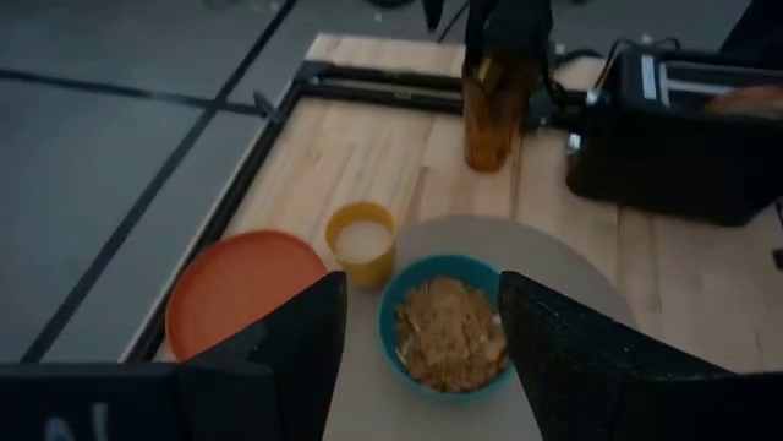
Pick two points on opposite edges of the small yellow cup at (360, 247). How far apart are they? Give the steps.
Actual span ~ 10.1 cm
Endpoints: (360, 202), (360, 287)
Apparent span = 287 - 202 = 85 px
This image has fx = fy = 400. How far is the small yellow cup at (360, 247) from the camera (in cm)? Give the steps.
Distance = focal length * actual span / apparent span = 400 * 10.1 / 85 = 47.5 cm
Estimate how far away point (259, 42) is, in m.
2.39
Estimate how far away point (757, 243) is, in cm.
49.8
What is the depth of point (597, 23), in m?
2.13
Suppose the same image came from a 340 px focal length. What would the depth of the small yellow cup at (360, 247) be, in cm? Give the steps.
Distance = focal length * actual span / apparent span = 340 * 10.1 / 85 = 40.4 cm
